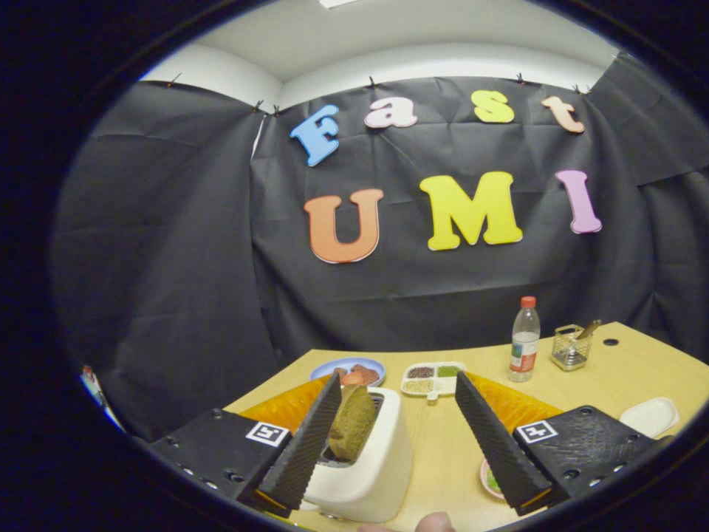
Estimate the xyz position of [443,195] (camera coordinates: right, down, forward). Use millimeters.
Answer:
(317, -303, 799)

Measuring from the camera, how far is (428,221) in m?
0.818

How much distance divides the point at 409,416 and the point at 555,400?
1.001 ft

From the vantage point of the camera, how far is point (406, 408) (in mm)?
402

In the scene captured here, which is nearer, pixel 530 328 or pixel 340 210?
pixel 530 328

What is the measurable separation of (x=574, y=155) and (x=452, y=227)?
28.05 inches

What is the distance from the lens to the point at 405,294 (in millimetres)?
835

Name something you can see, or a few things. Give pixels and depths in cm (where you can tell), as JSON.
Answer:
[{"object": "white toaster", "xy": [368, 465]}, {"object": "pink-rimmed dish", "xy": [484, 479]}, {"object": "blue plate", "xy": [330, 366], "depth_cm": 63.6}, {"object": "pale wooden table", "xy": [619, 370]}, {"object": "wire basket", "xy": [569, 348]}, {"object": "white dish", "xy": [651, 414]}]

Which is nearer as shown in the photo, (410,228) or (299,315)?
(410,228)

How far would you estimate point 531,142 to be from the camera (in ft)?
2.116

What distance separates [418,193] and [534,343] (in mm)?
695

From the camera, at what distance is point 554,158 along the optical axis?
0.610m

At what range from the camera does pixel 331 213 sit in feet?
3.012

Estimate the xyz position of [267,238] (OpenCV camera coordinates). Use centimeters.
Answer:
(-36.4, -12.9, 93.4)

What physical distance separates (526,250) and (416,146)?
0.635m

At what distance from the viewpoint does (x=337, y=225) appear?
0.923 metres

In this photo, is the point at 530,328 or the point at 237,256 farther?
the point at 237,256

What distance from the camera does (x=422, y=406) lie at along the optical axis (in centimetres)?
39.7
